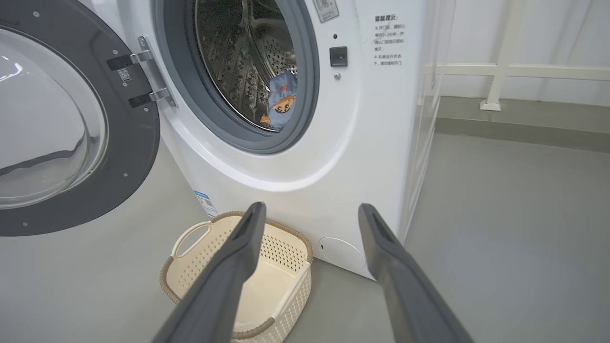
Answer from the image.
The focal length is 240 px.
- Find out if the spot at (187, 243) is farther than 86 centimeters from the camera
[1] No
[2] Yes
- [1] No
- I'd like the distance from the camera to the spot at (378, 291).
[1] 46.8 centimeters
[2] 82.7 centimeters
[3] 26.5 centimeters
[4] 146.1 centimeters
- [1] 46.8 centimeters
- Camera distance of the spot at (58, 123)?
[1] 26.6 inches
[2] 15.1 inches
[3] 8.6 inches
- [2] 15.1 inches
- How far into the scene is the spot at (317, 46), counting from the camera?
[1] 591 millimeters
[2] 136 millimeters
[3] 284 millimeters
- [3] 284 millimeters
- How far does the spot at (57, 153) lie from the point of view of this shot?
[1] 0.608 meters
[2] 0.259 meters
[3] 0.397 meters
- [3] 0.397 meters
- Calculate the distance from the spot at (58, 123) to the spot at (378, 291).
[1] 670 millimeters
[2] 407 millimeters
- [1] 670 millimeters
